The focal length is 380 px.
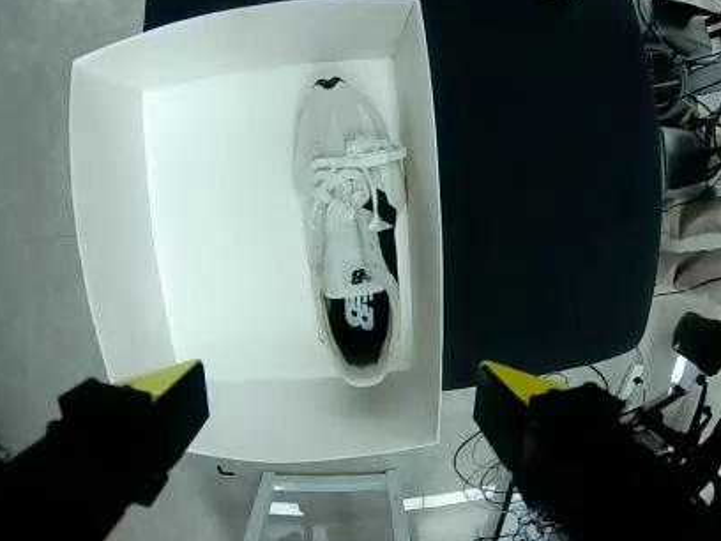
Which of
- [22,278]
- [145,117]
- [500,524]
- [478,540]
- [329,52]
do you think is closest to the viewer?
[329,52]

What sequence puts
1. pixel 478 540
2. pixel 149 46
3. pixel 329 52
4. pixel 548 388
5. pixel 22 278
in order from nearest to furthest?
pixel 548 388 → pixel 149 46 → pixel 329 52 → pixel 22 278 → pixel 478 540

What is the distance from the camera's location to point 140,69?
283 mm

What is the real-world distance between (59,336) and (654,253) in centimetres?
196.1

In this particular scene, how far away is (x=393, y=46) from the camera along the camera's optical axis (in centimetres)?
32.8

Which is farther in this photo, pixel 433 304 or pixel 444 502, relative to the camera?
pixel 444 502

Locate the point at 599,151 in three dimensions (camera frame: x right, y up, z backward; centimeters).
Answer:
(31.5, 14.6, -39.4)

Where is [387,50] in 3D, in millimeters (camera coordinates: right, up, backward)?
(32, 228, -340)

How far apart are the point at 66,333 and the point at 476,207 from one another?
1.660 m

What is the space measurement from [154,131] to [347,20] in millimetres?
257

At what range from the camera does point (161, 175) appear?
1.229 feet

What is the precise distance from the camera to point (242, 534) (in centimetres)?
154.5

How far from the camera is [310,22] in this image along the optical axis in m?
0.259

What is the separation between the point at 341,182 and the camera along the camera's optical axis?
31.6 centimetres

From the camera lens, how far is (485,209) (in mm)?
404

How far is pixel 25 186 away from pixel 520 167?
5.768ft

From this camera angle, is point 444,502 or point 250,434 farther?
point 444,502

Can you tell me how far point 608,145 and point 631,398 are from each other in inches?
61.47

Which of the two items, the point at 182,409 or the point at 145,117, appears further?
the point at 145,117

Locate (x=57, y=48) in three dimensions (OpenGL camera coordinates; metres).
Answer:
(-1.248, 0.891, -0.940)

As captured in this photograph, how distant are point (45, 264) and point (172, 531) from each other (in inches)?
62.82

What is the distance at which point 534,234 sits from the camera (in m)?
0.413

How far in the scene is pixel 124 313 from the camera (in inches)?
12.67
